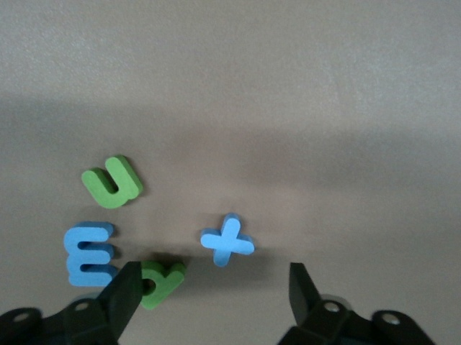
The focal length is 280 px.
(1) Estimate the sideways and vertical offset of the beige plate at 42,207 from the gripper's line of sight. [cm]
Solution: not visible
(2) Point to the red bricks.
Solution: not in the image
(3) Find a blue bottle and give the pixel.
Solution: not in this picture
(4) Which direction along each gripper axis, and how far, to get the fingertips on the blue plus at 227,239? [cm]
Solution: right by 0.7, then up by 2.9, then back by 1.1
